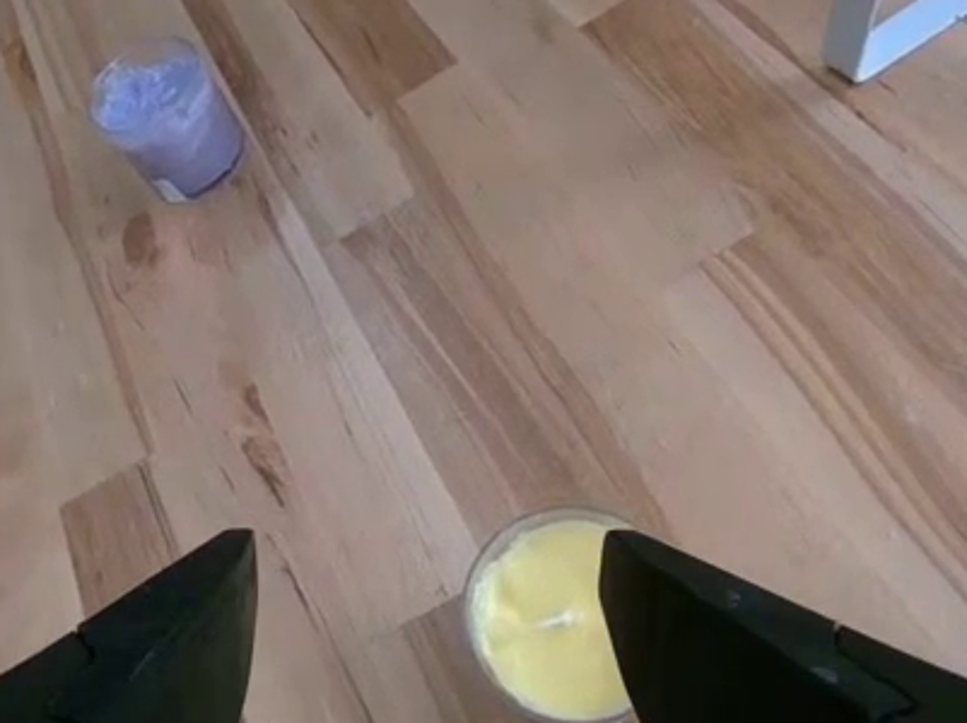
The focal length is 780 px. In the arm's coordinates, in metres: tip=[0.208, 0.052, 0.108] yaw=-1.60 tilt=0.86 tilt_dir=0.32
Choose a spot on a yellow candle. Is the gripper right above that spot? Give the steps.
Yellow candle: pixel (548, 622)
Where the gripper would land: (555, 655)
Gap right in the image ≈ -0.001 m
Gap up in the image ≈ 0.007 m
Image right, in the arm's axes = (cos(yaw), sin(yaw)) = (cos(-1.60), sin(-1.60)) = (-0.029, -1.000)
Image up, in the arm's axes = (-sin(yaw), cos(yaw)) = (1.000, -0.029)
Move = gap right × image right + gap up × image up = -0.001 × (-0.029, -1.000) + 0.007 × (1.000, -0.029) = (0.007, 0.001) m
New position = tip + move = (0.208, 0.052) + (0.007, 0.001) = (0.215, 0.053) m
Distance to move = √(0.007² + 0.001²) = 0.007 m
Lined up (within 0.02 m)? 0.007 < 0.02, so yes
